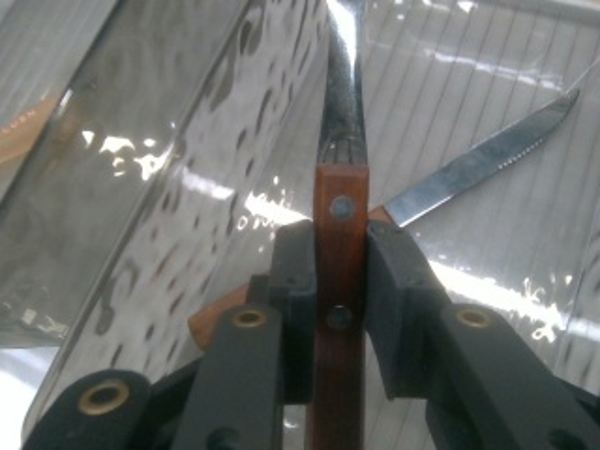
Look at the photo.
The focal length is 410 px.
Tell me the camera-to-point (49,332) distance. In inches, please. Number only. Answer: 6.5
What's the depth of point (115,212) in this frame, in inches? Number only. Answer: 7.0
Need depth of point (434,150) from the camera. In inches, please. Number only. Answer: 7.6
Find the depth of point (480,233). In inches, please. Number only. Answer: 7.1
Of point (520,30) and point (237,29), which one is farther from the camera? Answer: point (520,30)
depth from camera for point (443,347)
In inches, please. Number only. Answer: 2.6
